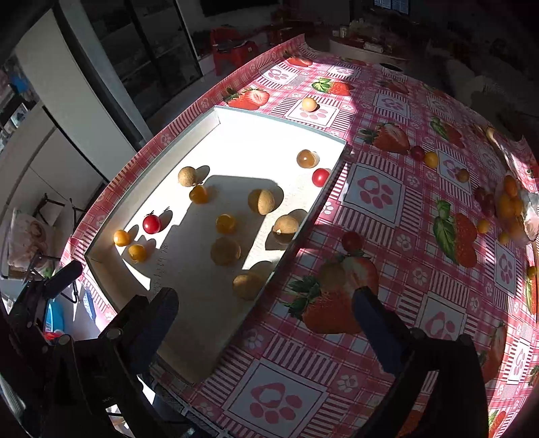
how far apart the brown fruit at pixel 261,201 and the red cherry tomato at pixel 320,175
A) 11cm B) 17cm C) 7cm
C
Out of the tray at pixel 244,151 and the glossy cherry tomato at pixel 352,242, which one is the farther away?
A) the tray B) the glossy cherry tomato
A
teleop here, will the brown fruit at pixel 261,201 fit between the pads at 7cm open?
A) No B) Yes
B
